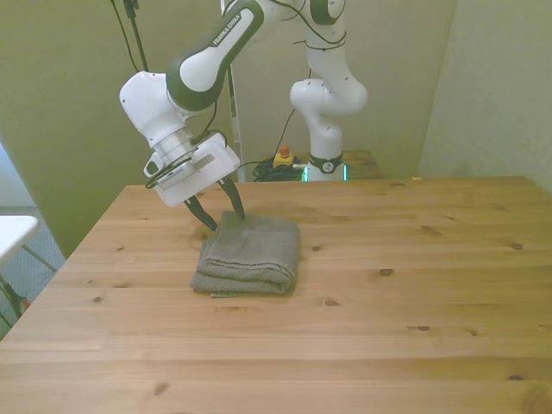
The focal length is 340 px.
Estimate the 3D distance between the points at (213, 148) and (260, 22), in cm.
26.9
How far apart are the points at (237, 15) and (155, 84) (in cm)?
20.3
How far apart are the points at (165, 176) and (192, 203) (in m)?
0.082
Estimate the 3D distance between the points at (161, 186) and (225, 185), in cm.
14.6
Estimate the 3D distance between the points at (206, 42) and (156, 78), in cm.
13.3
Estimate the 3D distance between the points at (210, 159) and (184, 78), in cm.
16.3
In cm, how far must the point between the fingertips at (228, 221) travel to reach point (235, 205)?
5.3
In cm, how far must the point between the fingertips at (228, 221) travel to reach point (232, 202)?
5.8
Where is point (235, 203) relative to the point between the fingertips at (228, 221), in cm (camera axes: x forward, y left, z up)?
-3.9, -2.2, 4.0
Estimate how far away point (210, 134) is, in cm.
67.6
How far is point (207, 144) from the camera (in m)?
0.668
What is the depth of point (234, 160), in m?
0.680
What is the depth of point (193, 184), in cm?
71.4
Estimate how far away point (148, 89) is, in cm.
64.7
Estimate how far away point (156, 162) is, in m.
0.692
